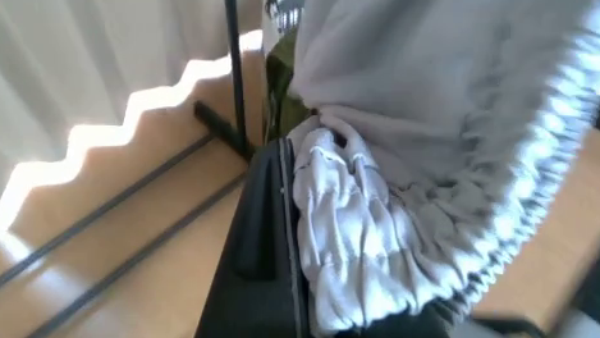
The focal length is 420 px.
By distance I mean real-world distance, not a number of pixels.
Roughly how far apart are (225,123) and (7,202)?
563 mm

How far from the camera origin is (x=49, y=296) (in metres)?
0.840

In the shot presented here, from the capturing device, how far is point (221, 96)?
1171mm

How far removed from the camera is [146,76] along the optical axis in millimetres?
1053

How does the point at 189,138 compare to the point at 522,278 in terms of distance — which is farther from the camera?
the point at 189,138

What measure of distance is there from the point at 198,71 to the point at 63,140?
1.344 feet

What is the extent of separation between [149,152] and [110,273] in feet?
1.078

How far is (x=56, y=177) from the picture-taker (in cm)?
99.3

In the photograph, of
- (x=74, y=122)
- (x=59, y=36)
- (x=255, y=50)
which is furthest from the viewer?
(x=255, y=50)

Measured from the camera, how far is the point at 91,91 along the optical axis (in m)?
0.947

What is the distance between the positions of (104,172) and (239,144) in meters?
0.351

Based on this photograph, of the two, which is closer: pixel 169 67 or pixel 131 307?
pixel 131 307

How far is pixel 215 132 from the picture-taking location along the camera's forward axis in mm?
1095

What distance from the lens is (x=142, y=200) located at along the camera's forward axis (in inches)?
38.74

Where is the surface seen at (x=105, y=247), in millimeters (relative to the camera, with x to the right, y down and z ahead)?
(-443, 178, 910)

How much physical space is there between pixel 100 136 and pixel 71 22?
0.326 metres

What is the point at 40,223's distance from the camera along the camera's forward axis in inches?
36.53

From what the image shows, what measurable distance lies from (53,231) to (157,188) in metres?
0.257

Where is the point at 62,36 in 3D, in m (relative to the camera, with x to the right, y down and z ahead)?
(-0.488, -0.272, 0.813)

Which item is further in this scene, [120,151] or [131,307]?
[120,151]

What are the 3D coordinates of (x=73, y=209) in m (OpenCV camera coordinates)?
(-0.546, 0.097, 0.958)

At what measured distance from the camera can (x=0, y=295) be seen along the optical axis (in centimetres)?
82.9

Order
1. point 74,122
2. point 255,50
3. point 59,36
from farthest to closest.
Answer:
point 255,50 → point 74,122 → point 59,36
